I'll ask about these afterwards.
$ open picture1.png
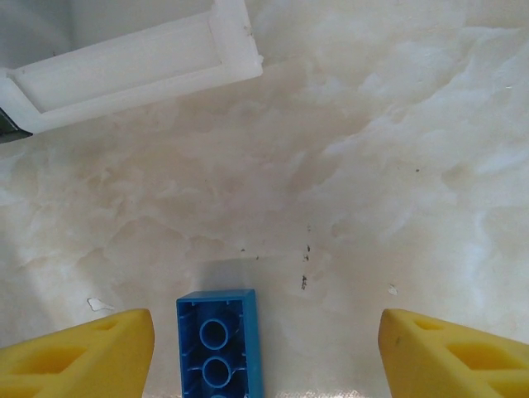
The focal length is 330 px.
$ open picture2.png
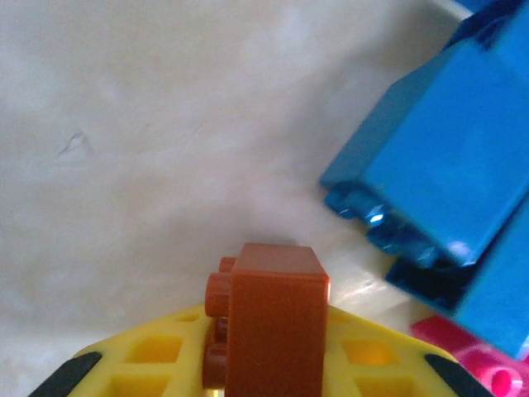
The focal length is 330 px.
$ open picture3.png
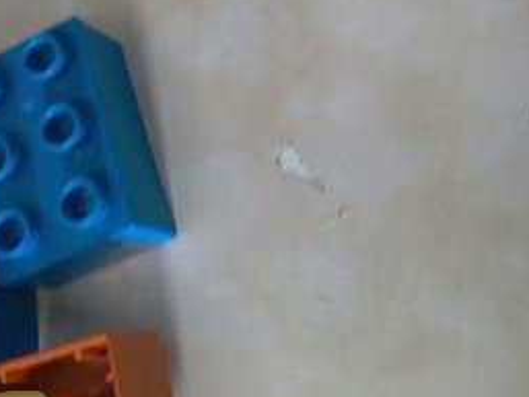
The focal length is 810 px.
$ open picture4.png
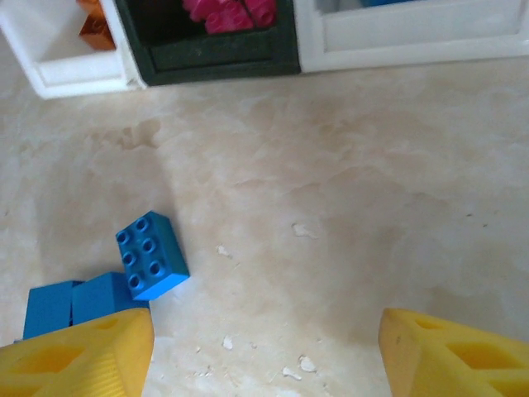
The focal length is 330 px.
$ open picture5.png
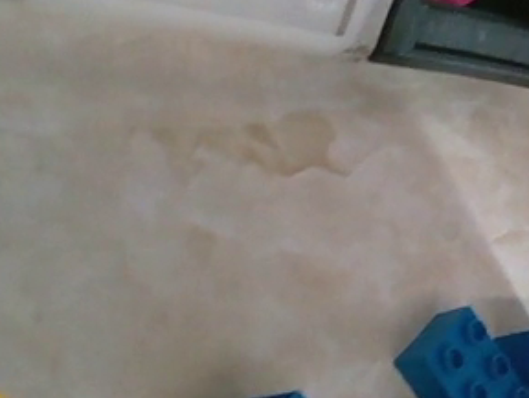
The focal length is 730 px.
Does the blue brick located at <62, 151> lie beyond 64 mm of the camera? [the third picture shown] Yes.
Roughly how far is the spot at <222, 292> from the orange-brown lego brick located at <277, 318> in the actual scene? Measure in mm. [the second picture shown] Close to 15 mm.
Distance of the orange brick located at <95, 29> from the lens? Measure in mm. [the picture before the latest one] Roughly 295 mm.
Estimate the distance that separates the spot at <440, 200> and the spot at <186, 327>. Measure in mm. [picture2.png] Just about 63 mm.
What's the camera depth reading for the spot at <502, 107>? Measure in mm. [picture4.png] Depth: 174 mm.
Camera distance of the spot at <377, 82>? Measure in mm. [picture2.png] Estimated at 99 mm.
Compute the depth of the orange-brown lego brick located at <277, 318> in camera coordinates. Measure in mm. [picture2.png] About 62 mm from the camera.
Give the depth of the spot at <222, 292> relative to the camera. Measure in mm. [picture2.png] Close to 72 mm.
